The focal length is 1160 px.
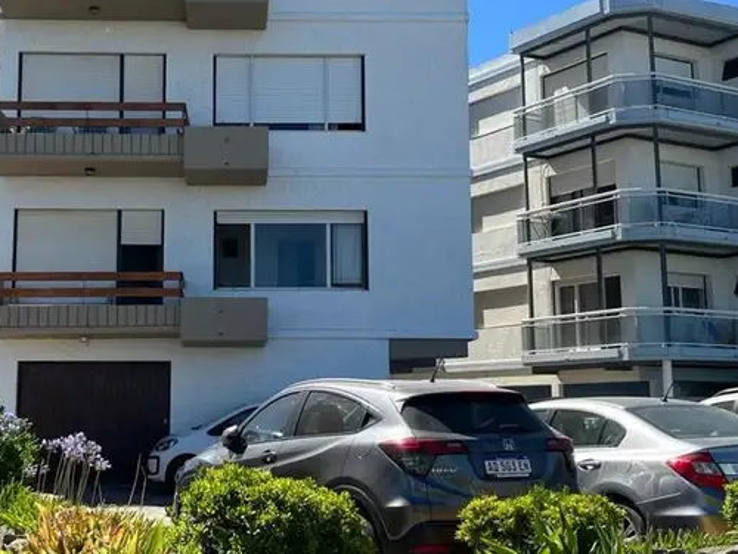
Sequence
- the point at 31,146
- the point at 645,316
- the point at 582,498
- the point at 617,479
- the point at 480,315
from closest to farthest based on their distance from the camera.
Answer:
the point at 582,498 < the point at 617,479 < the point at 31,146 < the point at 645,316 < the point at 480,315

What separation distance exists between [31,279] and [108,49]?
5.13 metres

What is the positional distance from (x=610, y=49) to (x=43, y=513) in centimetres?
2997

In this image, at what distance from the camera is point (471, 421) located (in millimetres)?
8795

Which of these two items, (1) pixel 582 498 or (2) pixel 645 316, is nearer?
(1) pixel 582 498

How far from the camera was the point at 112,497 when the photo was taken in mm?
18033

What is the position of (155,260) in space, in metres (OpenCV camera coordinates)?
(-4.32, -0.33, 23.14)

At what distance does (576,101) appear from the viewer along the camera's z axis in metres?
34.6

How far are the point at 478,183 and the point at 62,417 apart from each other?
21.6 m

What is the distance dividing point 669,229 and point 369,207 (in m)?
12.0

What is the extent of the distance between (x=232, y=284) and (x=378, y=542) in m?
15.0

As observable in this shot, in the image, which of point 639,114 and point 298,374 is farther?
point 639,114

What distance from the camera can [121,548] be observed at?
6280 mm

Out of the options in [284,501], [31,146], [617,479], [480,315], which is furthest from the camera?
[480,315]

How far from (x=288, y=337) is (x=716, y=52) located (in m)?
19.8

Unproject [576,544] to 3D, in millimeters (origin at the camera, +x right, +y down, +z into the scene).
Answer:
(1176, 1526, 6842)

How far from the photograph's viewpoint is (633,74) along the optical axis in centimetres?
3327

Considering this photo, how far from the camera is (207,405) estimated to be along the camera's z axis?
2244 cm

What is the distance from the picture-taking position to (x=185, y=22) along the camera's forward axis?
2340 cm

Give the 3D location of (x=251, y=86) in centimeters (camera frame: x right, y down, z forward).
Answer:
(-241, -392, 2356)

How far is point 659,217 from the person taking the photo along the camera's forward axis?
32.6m

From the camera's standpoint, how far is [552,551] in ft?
22.2
